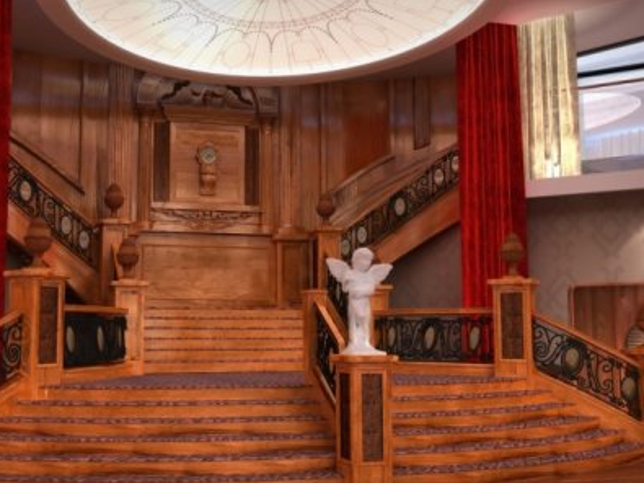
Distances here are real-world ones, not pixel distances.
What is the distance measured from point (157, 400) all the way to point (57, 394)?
2.68 feet

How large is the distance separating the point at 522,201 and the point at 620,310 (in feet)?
6.88

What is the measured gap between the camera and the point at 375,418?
5.93 metres

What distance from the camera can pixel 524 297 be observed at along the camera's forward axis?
820 cm

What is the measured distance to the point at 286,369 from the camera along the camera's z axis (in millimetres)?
8961

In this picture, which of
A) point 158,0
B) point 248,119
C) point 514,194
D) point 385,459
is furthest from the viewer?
point 248,119

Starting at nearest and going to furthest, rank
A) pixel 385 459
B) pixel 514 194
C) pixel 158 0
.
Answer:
1. pixel 385 459
2. pixel 158 0
3. pixel 514 194

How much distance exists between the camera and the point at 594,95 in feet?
35.3

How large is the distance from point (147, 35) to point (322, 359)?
169 inches

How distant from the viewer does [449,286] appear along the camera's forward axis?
1195cm

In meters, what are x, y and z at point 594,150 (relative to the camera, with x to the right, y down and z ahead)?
(3.18, -1.06, 10.71)

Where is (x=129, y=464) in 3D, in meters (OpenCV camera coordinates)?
(-1.30, 1.50, 5.98)

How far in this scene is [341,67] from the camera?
33.8ft

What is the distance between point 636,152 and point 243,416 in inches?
235

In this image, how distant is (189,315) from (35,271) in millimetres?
3127

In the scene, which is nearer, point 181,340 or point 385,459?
point 385,459

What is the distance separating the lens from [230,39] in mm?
9654

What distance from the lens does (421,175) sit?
11635 mm

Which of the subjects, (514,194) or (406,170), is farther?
(406,170)

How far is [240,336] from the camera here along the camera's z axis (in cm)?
981

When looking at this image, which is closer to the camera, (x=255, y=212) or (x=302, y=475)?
(x=302, y=475)

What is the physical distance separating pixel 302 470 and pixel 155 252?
6210 mm

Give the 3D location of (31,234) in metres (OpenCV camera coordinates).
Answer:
(-2.36, -0.06, 7.14)
